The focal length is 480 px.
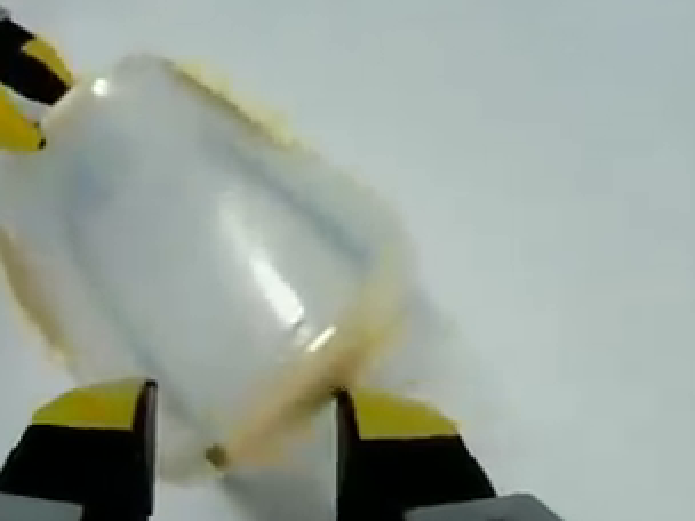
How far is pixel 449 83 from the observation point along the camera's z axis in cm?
24.5

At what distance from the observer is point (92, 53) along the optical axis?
333mm

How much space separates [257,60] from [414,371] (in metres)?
0.209

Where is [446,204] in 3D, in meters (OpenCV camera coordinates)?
(0.046, -0.024, 0.218)

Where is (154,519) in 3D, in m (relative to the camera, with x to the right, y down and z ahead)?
(-0.076, 0.119, 0.181)

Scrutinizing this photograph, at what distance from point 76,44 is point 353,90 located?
27.3 centimetres

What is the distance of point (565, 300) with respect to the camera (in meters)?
0.189

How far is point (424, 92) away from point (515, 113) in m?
0.051

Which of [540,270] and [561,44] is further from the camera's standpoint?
[561,44]

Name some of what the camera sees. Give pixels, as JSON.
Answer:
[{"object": "container", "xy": [211, 261]}]

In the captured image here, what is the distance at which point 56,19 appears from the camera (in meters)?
0.381

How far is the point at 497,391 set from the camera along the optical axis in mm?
181

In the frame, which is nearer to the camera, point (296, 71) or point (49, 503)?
point (49, 503)

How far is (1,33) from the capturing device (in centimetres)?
18.4

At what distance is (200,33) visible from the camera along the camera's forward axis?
308mm

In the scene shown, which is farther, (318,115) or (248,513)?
(318,115)

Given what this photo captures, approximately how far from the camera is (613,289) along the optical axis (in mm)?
186

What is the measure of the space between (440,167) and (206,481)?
0.573 ft
